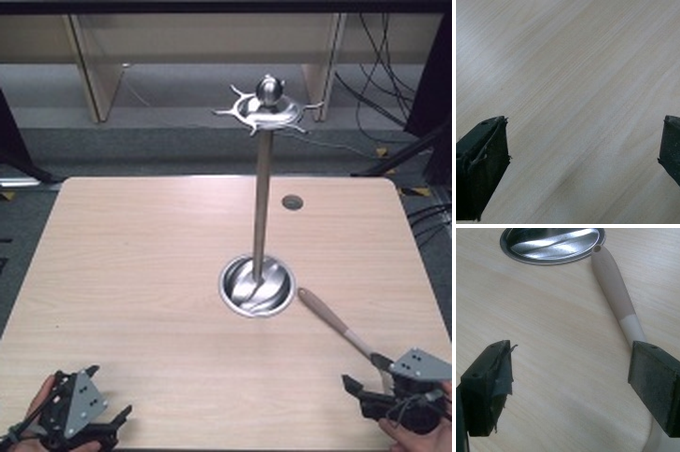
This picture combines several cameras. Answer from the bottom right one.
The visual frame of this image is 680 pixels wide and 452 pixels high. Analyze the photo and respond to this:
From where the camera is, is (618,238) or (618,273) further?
(618,238)

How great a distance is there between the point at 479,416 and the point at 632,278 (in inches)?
8.50

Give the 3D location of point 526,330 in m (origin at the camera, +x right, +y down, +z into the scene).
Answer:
(-0.039, -0.009, 0.189)

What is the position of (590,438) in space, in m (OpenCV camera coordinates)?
(0.014, 0.065, 0.134)

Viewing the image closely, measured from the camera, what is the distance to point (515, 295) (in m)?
0.218

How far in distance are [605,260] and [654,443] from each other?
0.620ft

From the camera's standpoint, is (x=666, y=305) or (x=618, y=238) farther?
(x=618, y=238)

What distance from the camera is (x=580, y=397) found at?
5.92 inches

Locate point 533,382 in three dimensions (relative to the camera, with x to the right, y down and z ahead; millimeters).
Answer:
(-27, 33, 157)

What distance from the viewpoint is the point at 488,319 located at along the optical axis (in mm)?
197

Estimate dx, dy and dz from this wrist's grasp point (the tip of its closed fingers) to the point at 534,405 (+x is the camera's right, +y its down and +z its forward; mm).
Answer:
(-24, 42, 34)

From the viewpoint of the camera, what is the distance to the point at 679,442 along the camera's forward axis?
0.379 ft

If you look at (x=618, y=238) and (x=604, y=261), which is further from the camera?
(x=618, y=238)

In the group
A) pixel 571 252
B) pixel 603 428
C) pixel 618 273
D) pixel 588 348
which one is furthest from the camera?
pixel 571 252

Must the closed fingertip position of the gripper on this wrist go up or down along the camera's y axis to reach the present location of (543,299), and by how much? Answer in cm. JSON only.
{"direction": "up", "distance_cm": 4.9}

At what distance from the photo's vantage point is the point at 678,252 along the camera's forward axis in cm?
26.0

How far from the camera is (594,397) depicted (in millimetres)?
150

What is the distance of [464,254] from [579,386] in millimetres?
245

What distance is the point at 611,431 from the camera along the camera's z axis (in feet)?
0.448

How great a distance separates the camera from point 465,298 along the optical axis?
0.710 feet

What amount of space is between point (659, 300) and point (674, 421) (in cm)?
16.2

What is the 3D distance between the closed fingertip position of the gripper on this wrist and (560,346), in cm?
6.5

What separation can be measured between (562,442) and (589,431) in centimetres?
1.9

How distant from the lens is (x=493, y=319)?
0.645 feet

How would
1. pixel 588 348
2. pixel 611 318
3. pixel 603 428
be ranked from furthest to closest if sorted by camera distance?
1. pixel 611 318
2. pixel 588 348
3. pixel 603 428

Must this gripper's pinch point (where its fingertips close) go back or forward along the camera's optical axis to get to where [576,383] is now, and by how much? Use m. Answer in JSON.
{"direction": "forward", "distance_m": 0.044}

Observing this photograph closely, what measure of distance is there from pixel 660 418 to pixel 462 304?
8.27 inches
